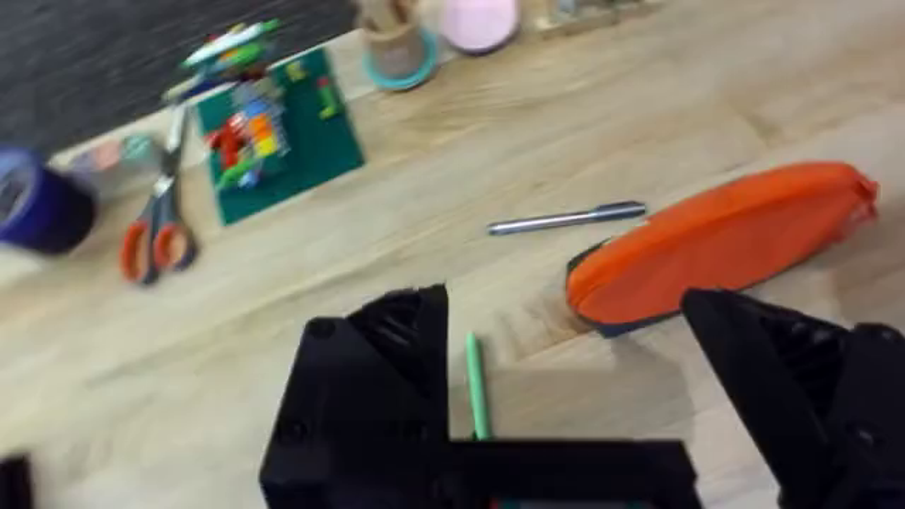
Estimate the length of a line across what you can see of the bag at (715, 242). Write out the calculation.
True span ≈ 23.3 cm
Endpoints: (567, 302), (870, 181)
Span in the image = √((870 − 567)² + (302 − 181)²) = 326 px
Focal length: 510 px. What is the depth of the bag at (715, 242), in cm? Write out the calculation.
Depth = focal length × true span / span in the image = 510 × 23.3 / 326 = 36.5 cm
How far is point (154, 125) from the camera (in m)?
0.58
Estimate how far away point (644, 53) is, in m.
0.52
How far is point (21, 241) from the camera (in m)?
0.51
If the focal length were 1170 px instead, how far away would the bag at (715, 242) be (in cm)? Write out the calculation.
Depth = focal length × true span / span in the image = 1170 × 23.3 / 326 = 83.6 cm
